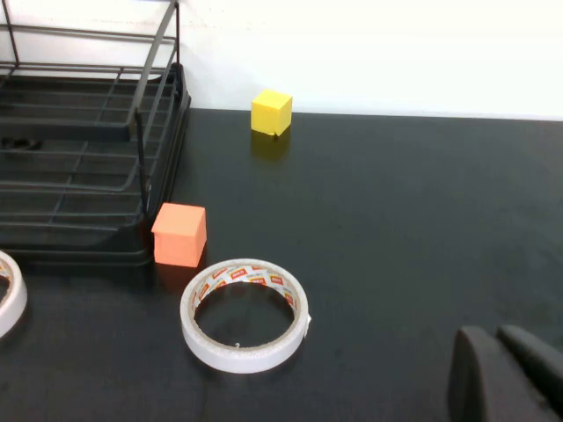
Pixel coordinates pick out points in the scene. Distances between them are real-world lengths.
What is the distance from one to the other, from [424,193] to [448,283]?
12.4 centimetres

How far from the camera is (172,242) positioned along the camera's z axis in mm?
430

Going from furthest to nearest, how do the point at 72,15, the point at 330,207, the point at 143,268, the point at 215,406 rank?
the point at 72,15, the point at 330,207, the point at 143,268, the point at 215,406

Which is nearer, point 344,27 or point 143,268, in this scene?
point 143,268

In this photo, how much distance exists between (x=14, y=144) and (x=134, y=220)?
0.634 ft

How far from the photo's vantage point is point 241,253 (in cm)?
46.4

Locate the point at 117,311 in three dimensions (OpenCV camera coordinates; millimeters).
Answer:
(-123, 68, 407)

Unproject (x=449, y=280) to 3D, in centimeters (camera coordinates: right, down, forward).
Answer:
(14.5, 4.9, 46.0)

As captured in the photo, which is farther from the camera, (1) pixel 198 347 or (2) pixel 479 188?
(2) pixel 479 188

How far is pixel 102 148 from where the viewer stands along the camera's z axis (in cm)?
54.6

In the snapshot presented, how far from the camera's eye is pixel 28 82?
630 millimetres

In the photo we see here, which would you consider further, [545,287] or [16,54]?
[16,54]

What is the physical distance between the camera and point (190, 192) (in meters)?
0.52

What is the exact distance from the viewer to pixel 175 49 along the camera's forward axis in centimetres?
61.0

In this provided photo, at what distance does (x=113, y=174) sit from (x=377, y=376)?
30.7 centimetres

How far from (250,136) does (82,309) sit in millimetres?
284

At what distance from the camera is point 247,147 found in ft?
1.93

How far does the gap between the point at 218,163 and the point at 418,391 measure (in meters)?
0.30

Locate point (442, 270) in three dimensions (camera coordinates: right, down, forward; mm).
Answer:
(143, 42, 469)

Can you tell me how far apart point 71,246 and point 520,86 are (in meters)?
0.55

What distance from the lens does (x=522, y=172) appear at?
0.59 meters

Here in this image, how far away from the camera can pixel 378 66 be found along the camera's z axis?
64.0 cm

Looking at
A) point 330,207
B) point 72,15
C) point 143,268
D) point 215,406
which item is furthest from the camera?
point 72,15
